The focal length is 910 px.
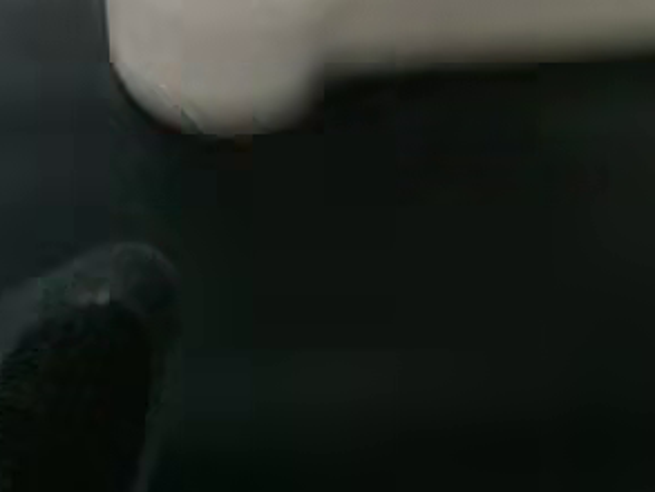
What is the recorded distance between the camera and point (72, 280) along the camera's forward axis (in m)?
0.087

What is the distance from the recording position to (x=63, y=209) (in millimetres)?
204

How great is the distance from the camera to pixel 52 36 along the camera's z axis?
0.231 m

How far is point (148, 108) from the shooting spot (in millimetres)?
241

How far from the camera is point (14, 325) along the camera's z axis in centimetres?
7.8

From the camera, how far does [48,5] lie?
0.772ft

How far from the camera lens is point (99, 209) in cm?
20.5

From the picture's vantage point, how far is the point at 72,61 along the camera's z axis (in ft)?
0.751
